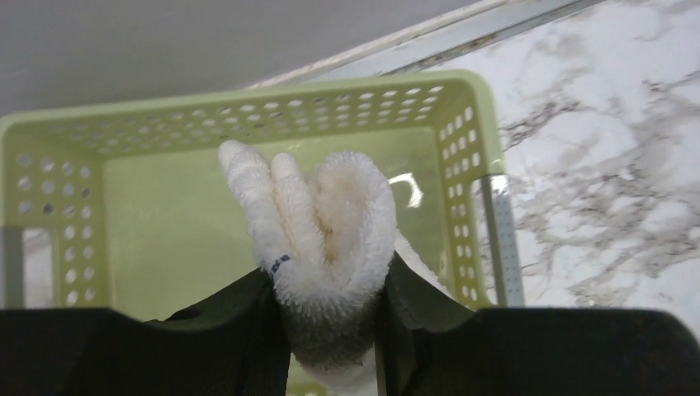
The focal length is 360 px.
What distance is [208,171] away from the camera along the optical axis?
28.5 centimetres

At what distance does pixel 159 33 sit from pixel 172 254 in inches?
6.32

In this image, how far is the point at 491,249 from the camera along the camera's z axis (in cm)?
21.2

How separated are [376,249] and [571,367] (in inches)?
3.00

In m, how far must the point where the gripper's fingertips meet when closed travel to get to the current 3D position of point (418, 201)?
0.15

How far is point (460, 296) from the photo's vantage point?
10.45 inches

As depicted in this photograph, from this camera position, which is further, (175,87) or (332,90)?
(175,87)

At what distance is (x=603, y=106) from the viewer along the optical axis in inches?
11.73

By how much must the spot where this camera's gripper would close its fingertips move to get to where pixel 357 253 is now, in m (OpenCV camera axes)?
(0.008, -0.003, -0.043)

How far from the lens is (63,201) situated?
25.1 cm

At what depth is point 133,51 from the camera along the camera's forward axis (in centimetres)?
21.3

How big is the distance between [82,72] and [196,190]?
4.16 inches

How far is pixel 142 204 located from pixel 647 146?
16.39 inches

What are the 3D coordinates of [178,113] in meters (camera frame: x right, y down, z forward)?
(-0.106, -0.054, 0.215)

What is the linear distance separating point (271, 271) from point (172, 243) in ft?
0.71

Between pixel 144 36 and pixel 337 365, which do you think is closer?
pixel 337 365

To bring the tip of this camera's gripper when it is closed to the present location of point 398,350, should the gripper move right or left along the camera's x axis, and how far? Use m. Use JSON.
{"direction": "right", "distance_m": 0.017}

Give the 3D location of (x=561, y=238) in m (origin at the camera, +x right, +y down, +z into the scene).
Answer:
(0.169, 0.029, 0.288)

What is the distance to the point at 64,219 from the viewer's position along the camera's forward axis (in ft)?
0.82

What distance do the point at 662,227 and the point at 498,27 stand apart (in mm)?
214

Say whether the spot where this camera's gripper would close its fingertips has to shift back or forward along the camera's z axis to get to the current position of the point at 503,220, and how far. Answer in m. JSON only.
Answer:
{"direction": "forward", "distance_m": 0.057}

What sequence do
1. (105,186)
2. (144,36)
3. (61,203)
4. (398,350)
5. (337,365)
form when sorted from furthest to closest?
(105,186)
(61,203)
(144,36)
(337,365)
(398,350)

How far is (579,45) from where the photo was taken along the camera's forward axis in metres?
0.30

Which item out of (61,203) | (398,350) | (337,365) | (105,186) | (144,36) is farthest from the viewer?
(105,186)

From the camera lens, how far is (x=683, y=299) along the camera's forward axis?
286mm

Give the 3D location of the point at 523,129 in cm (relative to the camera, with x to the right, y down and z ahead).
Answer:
(14.1, -6.0, 29.5)
